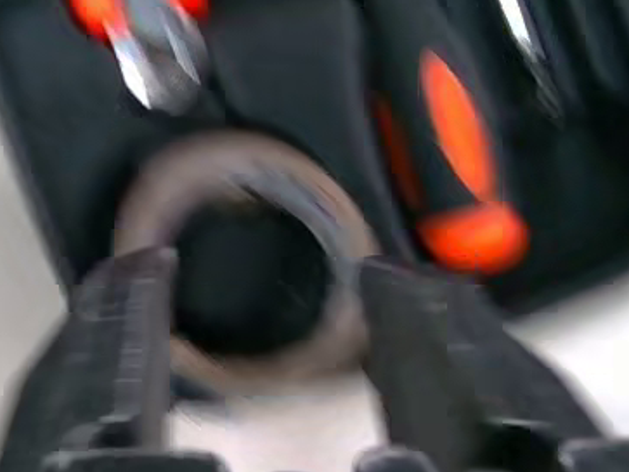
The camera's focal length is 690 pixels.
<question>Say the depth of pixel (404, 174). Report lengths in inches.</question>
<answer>6 inches</answer>
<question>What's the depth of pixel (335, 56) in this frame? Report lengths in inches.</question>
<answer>6 inches</answer>
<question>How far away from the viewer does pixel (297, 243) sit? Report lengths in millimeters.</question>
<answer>152 millimeters</answer>
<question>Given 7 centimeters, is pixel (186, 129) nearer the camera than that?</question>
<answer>no</answer>
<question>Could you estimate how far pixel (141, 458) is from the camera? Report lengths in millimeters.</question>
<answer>63 millimeters</answer>
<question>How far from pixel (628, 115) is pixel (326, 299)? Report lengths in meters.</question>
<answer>0.08 meters</answer>
